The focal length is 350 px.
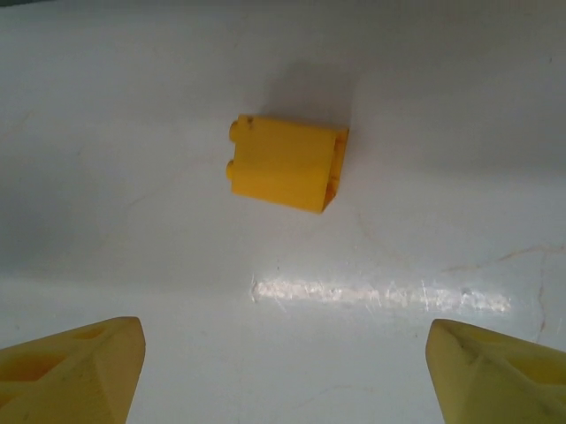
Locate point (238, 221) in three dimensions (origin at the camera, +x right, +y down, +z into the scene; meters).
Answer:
(-0.022, 0.005, 0.180)

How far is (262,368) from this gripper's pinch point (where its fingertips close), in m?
0.124

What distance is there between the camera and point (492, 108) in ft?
0.430

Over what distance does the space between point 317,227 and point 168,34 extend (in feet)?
0.385

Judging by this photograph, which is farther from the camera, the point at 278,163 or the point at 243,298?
the point at 243,298

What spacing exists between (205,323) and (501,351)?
0.167 meters

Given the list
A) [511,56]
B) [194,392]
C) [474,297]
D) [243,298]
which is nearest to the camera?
[511,56]

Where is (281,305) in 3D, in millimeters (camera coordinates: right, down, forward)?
(0, 50, 186)

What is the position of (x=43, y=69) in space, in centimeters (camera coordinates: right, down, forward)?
(-13.5, -8.1, 19.5)

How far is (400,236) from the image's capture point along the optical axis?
155 mm

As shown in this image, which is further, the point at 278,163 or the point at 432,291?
the point at 432,291

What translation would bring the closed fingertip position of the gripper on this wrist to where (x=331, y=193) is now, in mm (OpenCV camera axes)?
(19, -41, 50)

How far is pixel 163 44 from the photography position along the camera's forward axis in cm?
16.8

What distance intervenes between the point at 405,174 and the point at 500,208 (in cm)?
3.9

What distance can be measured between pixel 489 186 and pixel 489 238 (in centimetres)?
2.2

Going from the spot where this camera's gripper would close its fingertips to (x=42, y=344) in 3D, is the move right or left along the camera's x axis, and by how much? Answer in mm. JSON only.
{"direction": "left", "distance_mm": 53}

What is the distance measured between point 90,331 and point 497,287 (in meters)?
0.153

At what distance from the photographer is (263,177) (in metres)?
0.135

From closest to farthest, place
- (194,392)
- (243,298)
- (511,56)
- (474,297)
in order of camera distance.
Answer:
1. (511,56)
2. (474,297)
3. (243,298)
4. (194,392)

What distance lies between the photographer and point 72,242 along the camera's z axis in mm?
226

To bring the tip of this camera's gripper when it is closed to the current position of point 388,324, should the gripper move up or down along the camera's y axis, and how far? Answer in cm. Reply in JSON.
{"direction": "down", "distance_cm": 2.1}

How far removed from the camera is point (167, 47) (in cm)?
16.7

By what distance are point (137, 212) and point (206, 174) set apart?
0.054 m

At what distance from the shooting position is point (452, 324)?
8.6 centimetres

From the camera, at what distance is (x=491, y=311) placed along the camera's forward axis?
0.151m

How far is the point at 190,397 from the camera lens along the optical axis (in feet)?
0.753
